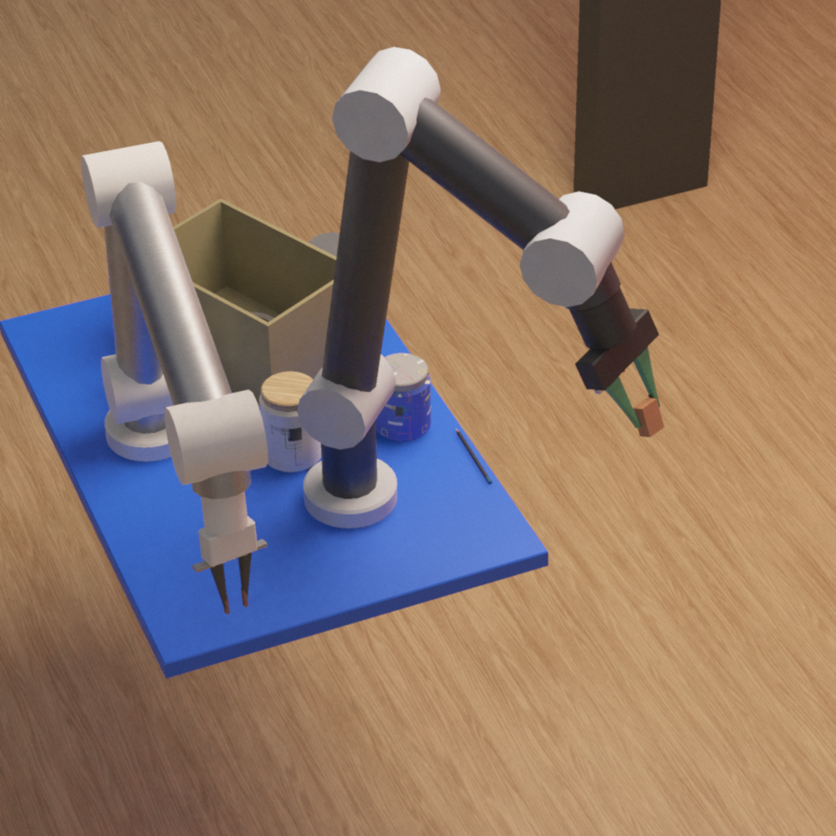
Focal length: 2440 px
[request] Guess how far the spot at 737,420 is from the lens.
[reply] It's 16.1 ft away.
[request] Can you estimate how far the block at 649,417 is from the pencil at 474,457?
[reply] Estimated: 1.5 ft.
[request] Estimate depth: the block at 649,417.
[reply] The block at 649,417 sits about 10.8 ft away.
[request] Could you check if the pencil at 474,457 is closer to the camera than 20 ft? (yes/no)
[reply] yes
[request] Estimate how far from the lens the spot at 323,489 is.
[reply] 11.8 ft, roughly.
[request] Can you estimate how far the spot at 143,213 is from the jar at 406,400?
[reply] Straight line: 1.8 ft.
